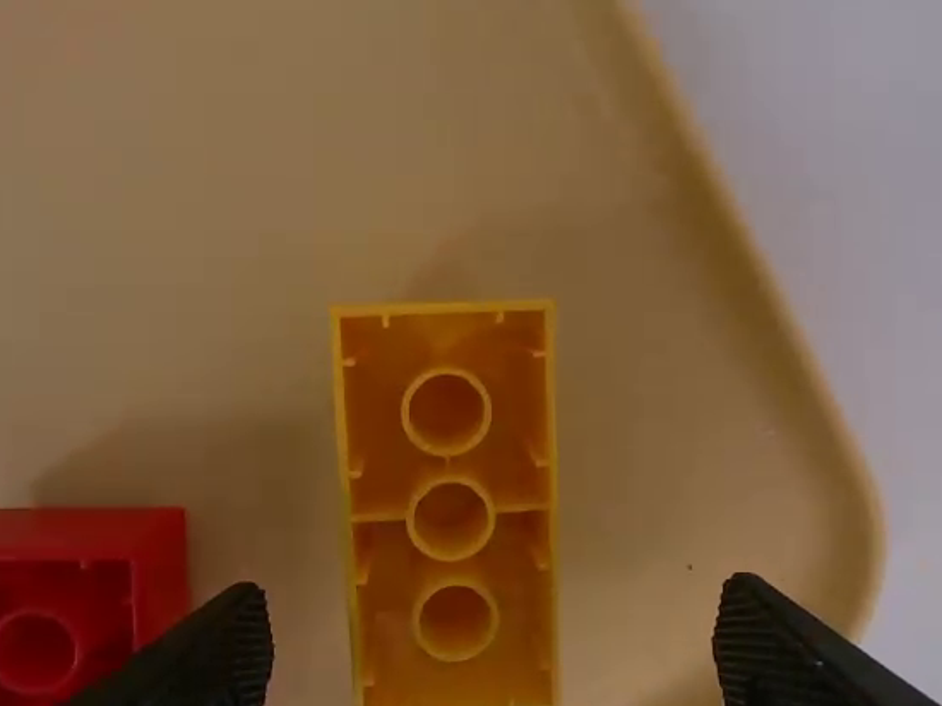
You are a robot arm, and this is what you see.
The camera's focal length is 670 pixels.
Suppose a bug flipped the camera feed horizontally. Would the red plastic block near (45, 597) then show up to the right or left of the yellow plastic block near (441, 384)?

Right

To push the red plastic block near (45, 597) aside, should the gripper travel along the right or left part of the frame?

Left

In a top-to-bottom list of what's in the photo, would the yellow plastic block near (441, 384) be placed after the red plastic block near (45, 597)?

No

